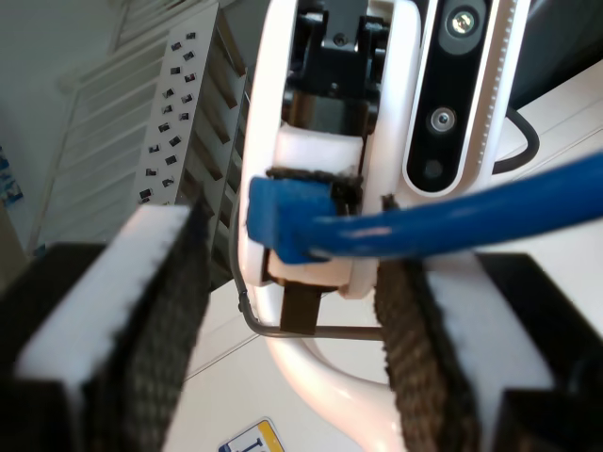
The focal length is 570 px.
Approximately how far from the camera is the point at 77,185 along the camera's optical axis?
3324 millimetres

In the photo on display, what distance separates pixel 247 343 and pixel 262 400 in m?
0.141

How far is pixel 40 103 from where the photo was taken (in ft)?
10.950

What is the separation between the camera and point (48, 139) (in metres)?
3.340

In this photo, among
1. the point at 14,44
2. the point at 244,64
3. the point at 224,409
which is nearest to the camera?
the point at 224,409

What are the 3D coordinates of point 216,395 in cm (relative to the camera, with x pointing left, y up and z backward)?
(21.9, -41.0, -137.2)

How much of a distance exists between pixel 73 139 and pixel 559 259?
281.8 cm

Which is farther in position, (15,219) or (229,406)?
(15,219)

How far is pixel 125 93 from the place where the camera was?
132.96 inches

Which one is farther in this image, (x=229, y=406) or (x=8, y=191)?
(x=8, y=191)

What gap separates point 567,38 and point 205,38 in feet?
8.064

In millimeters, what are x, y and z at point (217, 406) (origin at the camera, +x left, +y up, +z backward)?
(215, -432, -1364)

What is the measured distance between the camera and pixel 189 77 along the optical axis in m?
3.375

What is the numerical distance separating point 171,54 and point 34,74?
2.587 feet

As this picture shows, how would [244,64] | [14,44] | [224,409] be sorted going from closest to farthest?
[224,409]
[14,44]
[244,64]

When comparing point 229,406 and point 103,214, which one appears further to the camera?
point 103,214

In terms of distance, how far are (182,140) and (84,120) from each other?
1.891 ft

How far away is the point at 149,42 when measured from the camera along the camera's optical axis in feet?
11.088

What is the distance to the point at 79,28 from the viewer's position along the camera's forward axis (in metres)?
3.318

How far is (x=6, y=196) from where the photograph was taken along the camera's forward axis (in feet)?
10.841

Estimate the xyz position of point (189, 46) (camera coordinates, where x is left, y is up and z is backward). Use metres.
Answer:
(0.694, 1.040, -3.382)

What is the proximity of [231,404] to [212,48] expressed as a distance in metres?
2.606

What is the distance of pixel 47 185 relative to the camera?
3.320 m
